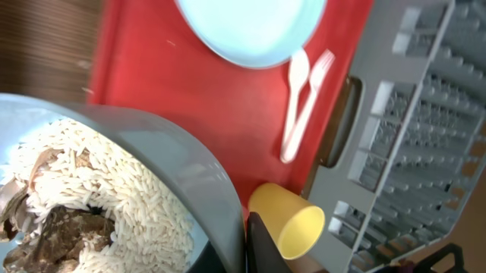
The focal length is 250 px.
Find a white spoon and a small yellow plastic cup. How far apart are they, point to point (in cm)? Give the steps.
White spoon: pixel (299, 68), depth ≈ 31.4 cm
Small yellow plastic cup: pixel (292, 233), depth ≈ 32.8 cm
Gap across the image ≈ 21.7 cm
Depth gap = 32.8 - 31.4 = 1.4 cm
Straight-line distance = sqrt(gap across the image^2 + depth gap^2) = sqrt(21.7^2 + 1.4^2) = 21.7 cm
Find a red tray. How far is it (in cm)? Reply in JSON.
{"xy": [161, 75], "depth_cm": 23.7}
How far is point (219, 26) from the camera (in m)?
0.249
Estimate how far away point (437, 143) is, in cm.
54.5
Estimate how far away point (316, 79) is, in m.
0.335
